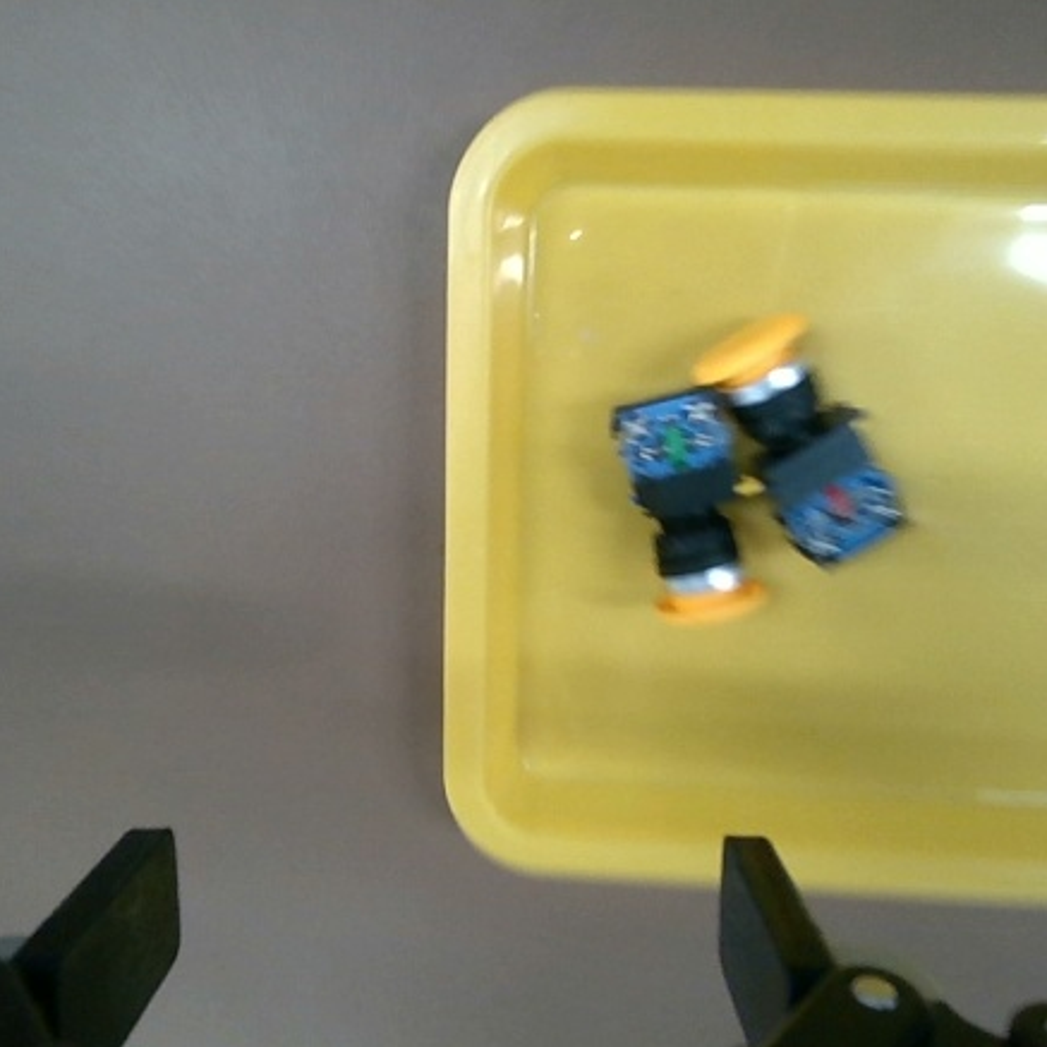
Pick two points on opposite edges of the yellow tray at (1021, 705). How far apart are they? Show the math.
Real size ≈ 26.9 cm
Edge pixels: (859, 889), (870, 96)
Size in the image = √((870 - 859)² + (889 - 96)²) = 793 px
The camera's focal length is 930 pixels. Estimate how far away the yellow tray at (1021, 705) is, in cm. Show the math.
Depth = focal length × real size / size in the image = 930 × 26.9 / 793 = 31.5 cm
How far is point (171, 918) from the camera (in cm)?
15.0
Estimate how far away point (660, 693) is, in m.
0.350
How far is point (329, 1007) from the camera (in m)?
0.390
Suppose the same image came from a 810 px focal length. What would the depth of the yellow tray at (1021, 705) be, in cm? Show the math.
Depth = focal length × real size / size in the image = 810 × 26.9 / 793 = 27.5 cm
